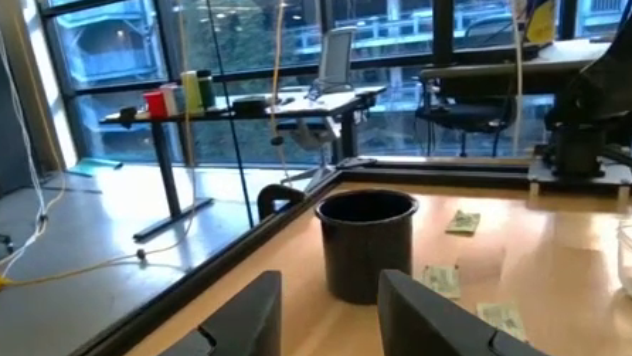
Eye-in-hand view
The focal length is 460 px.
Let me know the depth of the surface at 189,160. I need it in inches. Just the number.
137.3
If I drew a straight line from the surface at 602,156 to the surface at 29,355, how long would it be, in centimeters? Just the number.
192.8
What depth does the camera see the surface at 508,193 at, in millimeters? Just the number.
711
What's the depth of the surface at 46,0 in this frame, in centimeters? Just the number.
392.1
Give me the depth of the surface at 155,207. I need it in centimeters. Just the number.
324.2
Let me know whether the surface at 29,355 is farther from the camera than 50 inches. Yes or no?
yes
